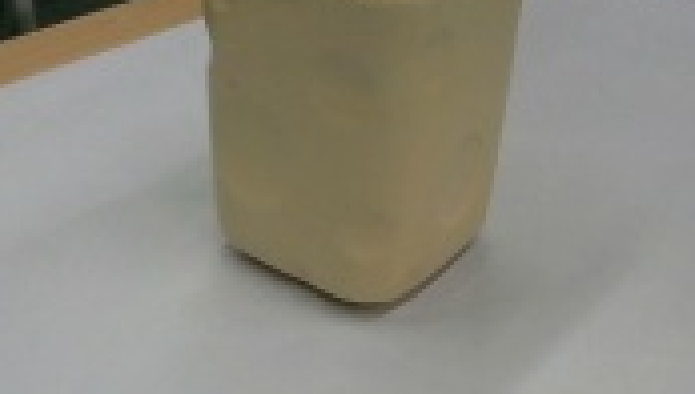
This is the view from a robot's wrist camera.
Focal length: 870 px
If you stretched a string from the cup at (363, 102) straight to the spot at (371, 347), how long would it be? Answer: ~3.1 in
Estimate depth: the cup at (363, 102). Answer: Depth: 9.8 in.
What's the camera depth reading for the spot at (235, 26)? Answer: It's roughly 10.4 in from the lens.
